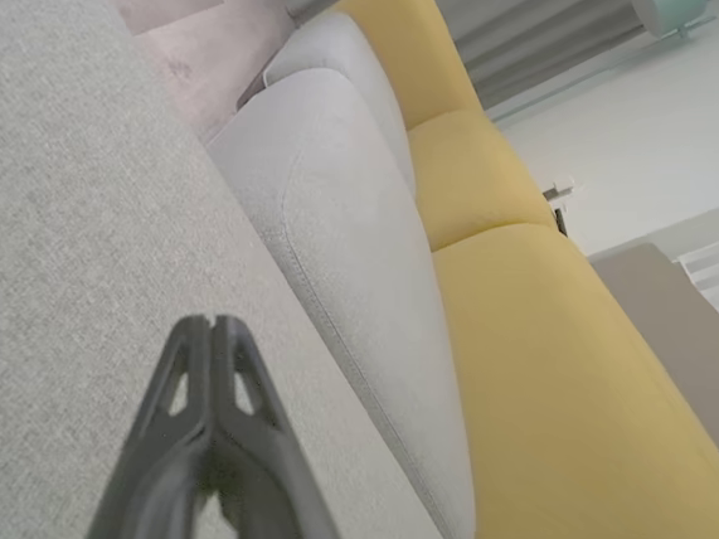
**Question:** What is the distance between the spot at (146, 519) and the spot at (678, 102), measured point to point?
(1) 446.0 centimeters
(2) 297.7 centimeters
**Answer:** (2) 297.7 centimeters

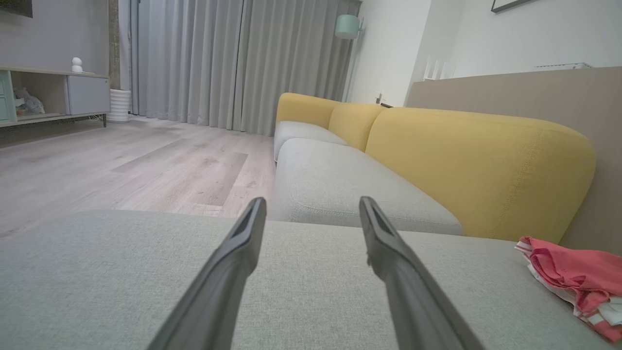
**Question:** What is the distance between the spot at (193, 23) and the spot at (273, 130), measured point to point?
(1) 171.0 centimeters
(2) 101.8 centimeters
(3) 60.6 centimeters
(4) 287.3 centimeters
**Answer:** (1) 171.0 centimeters

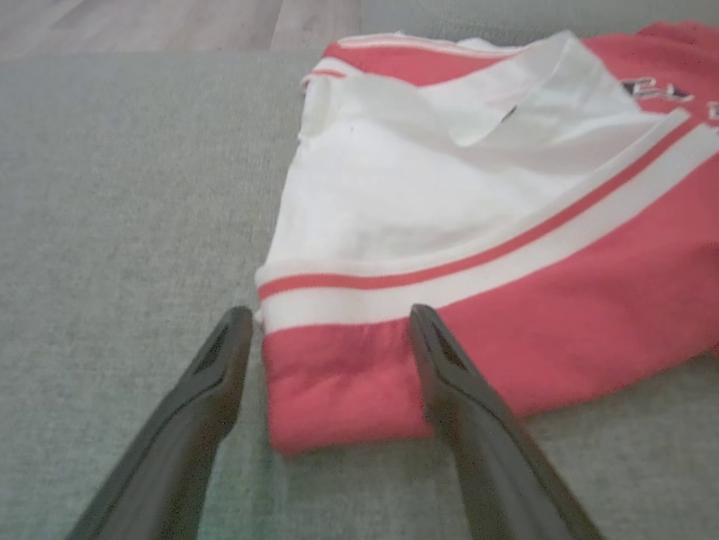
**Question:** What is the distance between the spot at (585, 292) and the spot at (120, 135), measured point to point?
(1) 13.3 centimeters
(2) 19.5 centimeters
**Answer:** (2) 19.5 centimeters

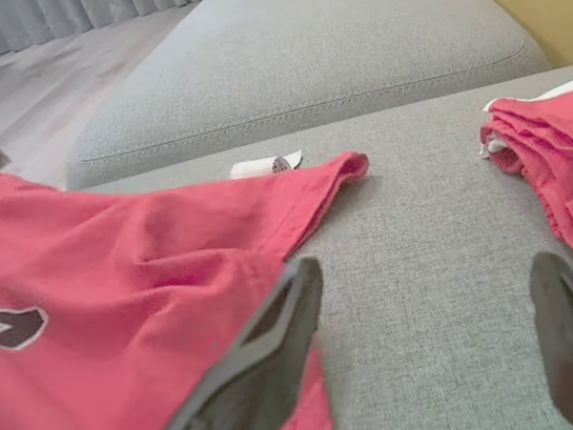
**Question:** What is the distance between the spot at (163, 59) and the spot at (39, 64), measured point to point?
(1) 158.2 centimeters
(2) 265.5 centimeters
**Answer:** (2) 265.5 centimeters

